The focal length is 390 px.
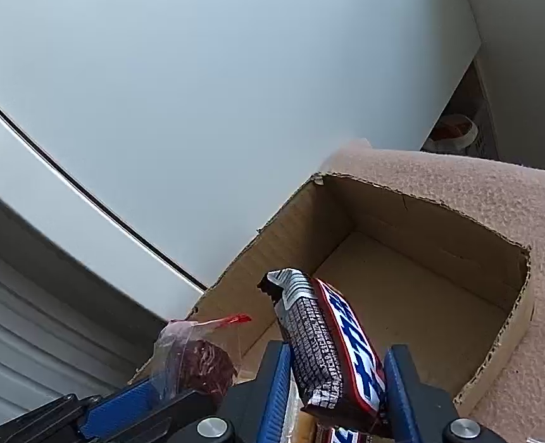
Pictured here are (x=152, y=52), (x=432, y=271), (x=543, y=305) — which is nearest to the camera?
(x=543, y=305)

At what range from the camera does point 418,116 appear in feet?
1.63

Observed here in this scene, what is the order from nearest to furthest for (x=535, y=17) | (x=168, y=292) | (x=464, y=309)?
(x=464, y=309), (x=168, y=292), (x=535, y=17)

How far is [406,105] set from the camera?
474mm

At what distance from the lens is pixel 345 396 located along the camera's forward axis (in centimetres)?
9.3

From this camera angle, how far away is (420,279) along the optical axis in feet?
0.78

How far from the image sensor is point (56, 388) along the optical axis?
14.80 inches

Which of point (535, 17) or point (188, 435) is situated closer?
point (188, 435)

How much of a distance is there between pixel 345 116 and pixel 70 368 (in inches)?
16.58

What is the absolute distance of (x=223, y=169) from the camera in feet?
1.07

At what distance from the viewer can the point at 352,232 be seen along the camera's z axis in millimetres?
297

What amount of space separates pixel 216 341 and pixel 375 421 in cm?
9.0

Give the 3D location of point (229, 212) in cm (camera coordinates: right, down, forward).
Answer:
(-3.7, -0.8, 33.7)

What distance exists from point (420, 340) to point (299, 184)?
209 millimetres

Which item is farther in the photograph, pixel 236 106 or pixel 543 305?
pixel 236 106

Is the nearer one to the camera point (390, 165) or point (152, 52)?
point (152, 52)

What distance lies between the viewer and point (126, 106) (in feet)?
0.86

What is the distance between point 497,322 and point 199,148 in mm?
249

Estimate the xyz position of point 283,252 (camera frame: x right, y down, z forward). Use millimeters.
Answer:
(8, 22, 276)

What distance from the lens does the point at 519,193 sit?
232 millimetres

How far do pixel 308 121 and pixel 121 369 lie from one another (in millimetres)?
356

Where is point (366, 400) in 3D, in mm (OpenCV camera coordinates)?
(24, 47, 92)

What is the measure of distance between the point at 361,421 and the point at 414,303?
0.507ft
